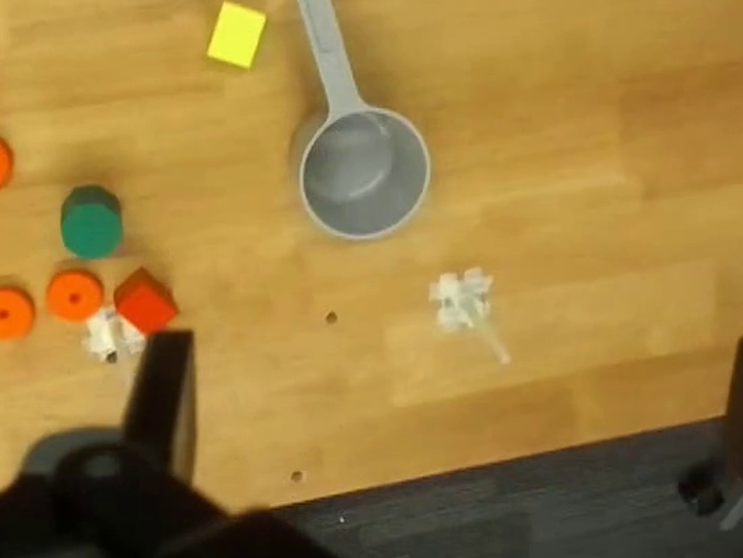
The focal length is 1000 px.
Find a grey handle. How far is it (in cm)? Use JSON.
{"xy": [345, 101], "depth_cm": 61.5}
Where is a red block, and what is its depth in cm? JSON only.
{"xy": [145, 306], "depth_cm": 66.2}
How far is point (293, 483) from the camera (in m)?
0.77
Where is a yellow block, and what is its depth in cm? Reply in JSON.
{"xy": [236, 33], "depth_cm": 61.9}
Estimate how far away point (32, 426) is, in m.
0.72
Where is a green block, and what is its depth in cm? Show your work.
Position in the image: (90, 221)
Edges: (91, 186), (91, 258)
Apparent size = 258 − 186 = 72 px
Physical size ≈ 4.6 cm
Distance from the camera = focal length × physical size ÷ apparent size = 1000 × 4.6 ÷ 72 = 63.9 cm
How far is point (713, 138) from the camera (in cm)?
73.6
